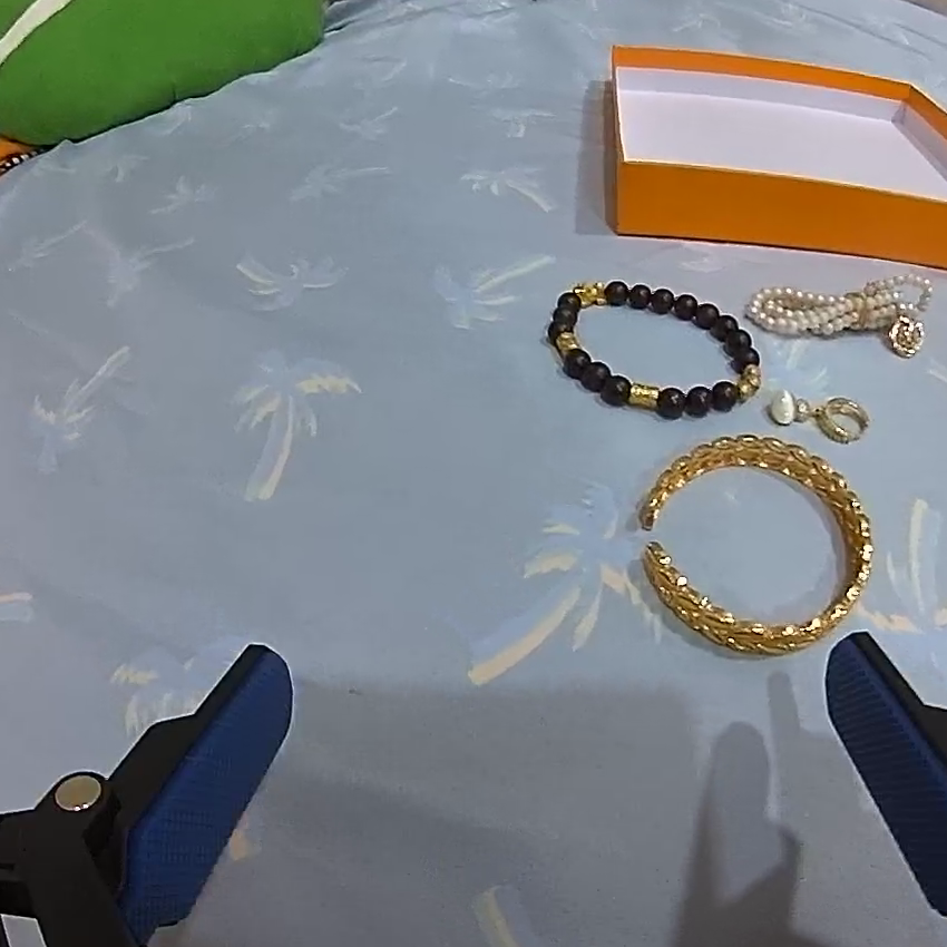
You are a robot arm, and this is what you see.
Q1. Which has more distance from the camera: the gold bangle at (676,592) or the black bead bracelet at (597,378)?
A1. black bead bracelet

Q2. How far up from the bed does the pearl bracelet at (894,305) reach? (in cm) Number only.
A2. 1.8

